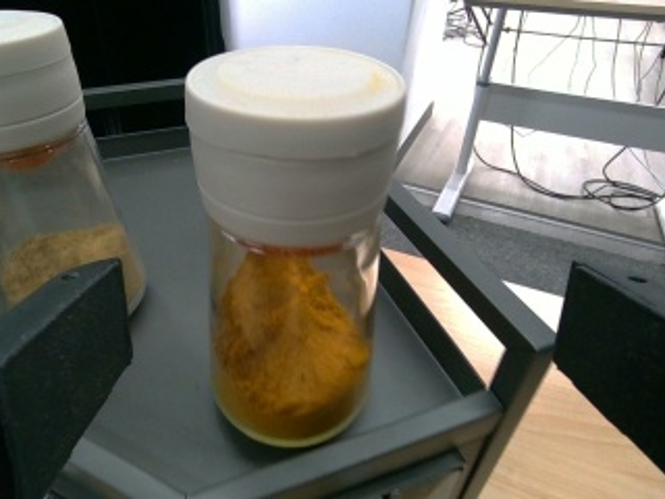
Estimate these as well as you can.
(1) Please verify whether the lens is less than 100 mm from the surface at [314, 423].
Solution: no
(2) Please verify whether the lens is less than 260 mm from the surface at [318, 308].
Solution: yes
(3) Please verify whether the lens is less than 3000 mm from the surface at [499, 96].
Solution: yes
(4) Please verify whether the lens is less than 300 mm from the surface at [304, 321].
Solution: yes
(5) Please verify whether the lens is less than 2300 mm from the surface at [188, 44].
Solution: yes
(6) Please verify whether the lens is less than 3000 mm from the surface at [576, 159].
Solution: yes
